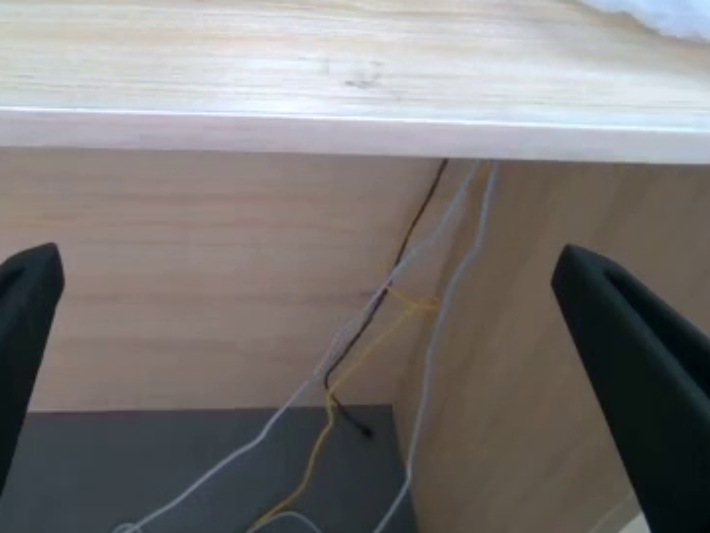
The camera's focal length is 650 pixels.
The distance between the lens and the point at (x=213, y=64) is 30.8 centimeters.
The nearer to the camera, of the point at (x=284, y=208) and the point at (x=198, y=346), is the point at (x=284, y=208).
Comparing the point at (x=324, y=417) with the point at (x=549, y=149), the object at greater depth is the point at (x=324, y=417).
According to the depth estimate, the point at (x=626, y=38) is 38.6 centimeters from the camera.
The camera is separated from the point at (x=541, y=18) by 38.9 centimeters.
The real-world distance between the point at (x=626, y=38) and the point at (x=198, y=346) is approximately 81.6 centimeters.
